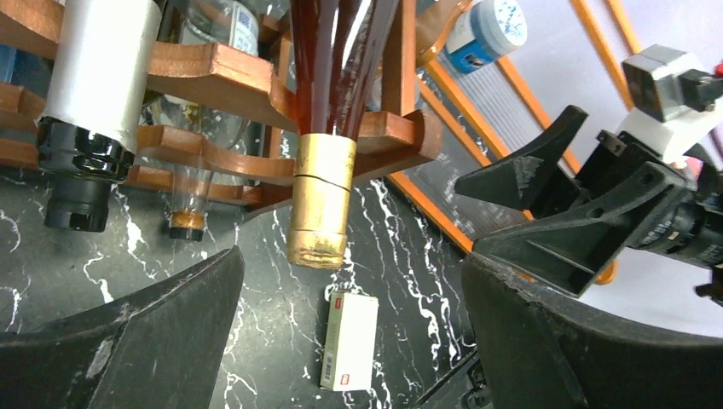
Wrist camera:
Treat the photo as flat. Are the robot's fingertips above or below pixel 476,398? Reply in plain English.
In the photo, the robot's fingertips are above pixel 476,398.
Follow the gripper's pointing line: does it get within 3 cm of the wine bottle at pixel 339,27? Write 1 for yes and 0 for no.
0
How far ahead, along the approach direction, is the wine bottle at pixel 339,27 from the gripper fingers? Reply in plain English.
The remaining forward travel before the fingers are even with the wine bottle at pixel 339,27 is 9.5 cm.
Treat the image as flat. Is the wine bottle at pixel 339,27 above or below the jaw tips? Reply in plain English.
In the image, the wine bottle at pixel 339,27 is above the jaw tips.
